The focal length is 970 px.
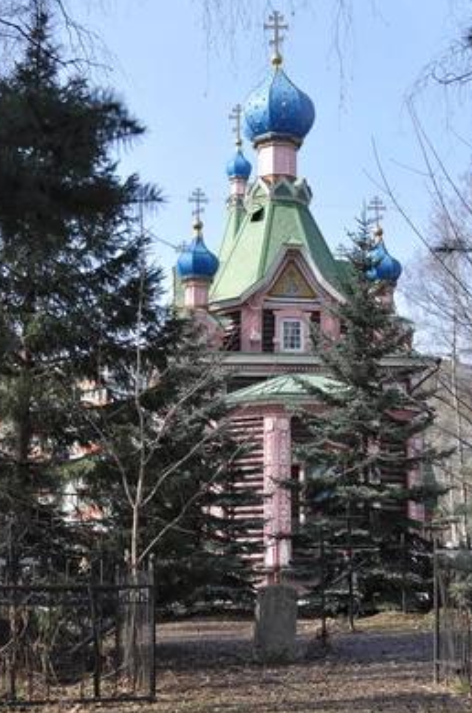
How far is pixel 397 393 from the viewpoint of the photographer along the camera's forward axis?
20388 mm

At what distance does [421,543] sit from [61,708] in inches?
476

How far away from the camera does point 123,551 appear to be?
12158 mm

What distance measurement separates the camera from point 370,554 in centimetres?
1965

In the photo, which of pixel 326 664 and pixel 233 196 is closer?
pixel 326 664

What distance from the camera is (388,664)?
12285 mm

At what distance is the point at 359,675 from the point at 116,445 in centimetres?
407

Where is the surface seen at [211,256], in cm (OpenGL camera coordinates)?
(-77, 312, -3084)

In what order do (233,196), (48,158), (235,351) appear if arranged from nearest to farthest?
(48,158) < (235,351) < (233,196)

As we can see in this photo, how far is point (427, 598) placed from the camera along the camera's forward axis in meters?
19.4

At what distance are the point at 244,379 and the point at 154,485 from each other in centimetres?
1502

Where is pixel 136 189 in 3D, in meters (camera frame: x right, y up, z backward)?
(-0.25, 0.42, -2.50)

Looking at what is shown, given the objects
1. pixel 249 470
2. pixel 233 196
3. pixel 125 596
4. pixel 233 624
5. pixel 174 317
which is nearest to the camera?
pixel 125 596

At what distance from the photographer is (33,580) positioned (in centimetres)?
1124

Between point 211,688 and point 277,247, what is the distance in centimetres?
2125

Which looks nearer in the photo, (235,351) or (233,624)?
(233,624)

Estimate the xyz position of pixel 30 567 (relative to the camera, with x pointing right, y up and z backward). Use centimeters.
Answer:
(-244, -251, -1155)

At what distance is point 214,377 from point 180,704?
6.95 meters

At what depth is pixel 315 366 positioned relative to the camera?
89.5ft

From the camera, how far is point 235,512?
74.5 ft

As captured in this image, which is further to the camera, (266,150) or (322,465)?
(266,150)

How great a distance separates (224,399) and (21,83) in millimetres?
17547

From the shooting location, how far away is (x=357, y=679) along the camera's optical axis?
36.6 feet
